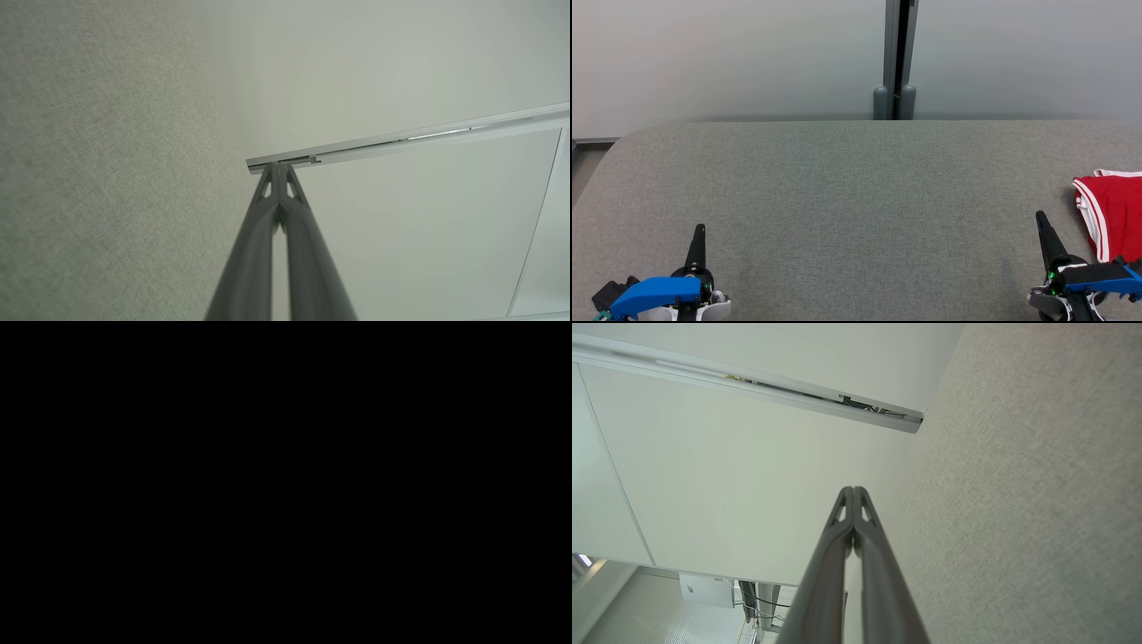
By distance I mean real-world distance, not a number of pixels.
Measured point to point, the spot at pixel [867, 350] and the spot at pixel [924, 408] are 23 cm apart.
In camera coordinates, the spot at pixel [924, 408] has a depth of 66 cm.
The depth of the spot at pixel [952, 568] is 21 cm.
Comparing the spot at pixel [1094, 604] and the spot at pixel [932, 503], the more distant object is the spot at pixel [932, 503].
